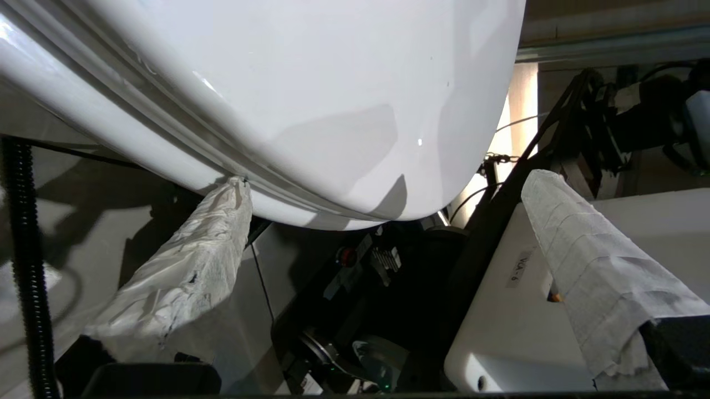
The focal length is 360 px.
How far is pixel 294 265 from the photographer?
394 mm

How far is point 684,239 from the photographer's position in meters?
0.23

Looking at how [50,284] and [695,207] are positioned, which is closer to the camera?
[695,207]

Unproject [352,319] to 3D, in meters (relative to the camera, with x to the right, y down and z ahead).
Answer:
(-0.001, 0.177, 0.558)

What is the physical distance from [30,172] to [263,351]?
0.33m

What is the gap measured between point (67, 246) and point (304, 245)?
30.5 centimetres

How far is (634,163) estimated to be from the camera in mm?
483

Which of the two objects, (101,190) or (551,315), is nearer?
(551,315)

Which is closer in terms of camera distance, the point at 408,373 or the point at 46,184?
the point at 408,373

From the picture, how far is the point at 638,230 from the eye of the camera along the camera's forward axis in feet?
0.83

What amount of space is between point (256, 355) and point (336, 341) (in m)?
0.19

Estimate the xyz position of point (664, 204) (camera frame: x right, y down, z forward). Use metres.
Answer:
(0.226, -0.001, 0.256)

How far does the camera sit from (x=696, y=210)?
238 mm

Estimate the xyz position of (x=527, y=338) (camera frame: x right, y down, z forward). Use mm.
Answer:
(119, 91, 244)

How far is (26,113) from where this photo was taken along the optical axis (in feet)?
1.32

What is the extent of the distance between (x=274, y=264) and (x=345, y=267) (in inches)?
5.32

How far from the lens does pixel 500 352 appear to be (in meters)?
0.25

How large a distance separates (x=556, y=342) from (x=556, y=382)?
0.95 inches

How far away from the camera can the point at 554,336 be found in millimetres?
234

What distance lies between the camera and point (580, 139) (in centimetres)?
44.7

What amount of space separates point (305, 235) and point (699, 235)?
324 millimetres
